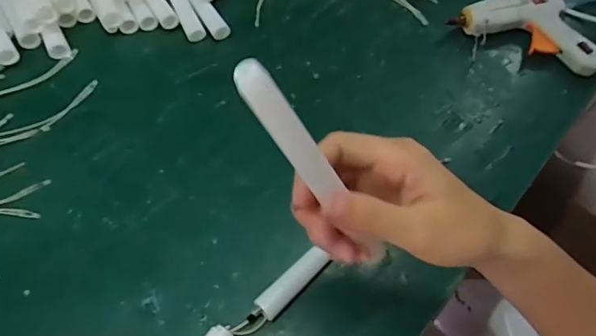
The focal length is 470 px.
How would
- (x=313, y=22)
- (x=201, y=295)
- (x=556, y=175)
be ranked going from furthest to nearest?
(x=556, y=175) → (x=313, y=22) → (x=201, y=295)

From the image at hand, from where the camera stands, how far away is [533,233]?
0.246 metres

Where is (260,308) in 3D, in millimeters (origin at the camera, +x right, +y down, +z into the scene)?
(-23, 92, 325)

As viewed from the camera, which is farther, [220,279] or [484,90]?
[484,90]

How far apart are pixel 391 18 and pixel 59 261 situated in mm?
358

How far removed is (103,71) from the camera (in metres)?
0.438

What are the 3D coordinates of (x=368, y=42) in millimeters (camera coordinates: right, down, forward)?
(70, -124, 452)

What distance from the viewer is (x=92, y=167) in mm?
394

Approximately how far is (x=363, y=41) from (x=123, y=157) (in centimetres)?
24.2

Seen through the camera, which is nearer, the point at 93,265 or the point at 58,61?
the point at 93,265

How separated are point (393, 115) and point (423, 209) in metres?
0.208

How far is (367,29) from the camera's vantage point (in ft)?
1.511

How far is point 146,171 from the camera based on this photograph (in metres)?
0.391

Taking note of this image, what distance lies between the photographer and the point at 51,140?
15.91 inches

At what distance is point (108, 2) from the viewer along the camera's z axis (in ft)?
1.492

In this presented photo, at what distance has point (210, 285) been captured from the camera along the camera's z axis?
347 millimetres

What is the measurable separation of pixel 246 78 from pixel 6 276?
0.278 meters

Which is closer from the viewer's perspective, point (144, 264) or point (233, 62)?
point (144, 264)

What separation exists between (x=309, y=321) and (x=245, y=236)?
0.077 meters

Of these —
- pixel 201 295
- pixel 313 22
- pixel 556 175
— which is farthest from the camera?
pixel 556 175

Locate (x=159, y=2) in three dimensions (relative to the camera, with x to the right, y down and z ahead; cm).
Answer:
(-12.9, -15.7, 44.9)

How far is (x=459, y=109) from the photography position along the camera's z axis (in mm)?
413

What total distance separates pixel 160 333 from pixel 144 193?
105mm
